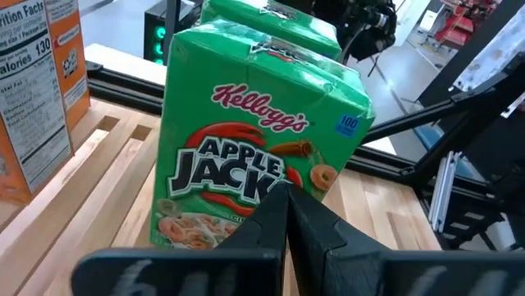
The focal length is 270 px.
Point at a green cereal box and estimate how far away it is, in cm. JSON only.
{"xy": [268, 113], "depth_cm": 9.8}
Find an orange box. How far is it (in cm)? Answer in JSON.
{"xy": [44, 95], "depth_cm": 13.4}
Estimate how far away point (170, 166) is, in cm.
11.7
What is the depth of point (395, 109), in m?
3.101
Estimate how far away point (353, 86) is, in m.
0.102
